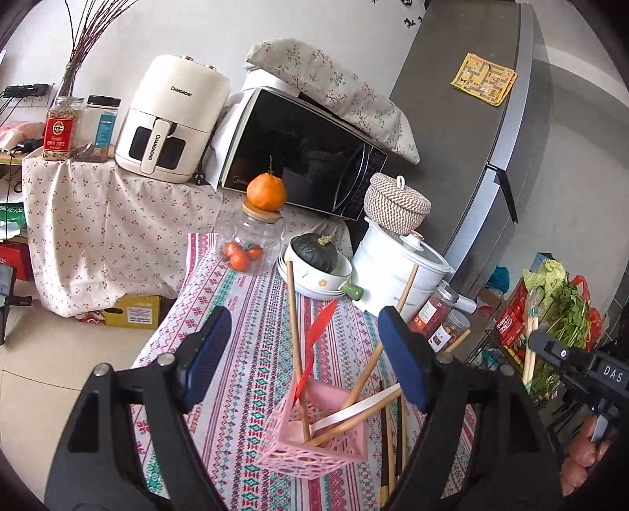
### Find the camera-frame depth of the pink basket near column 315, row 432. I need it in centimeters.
Around 18.8cm.

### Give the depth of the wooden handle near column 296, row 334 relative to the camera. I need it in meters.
Around 0.198m.

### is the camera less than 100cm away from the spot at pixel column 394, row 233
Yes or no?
Yes.

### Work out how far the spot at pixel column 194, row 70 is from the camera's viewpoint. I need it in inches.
Around 15.2in.

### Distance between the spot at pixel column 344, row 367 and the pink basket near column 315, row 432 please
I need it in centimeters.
Around 18.1cm.

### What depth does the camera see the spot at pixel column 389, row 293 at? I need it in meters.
Around 0.490m.

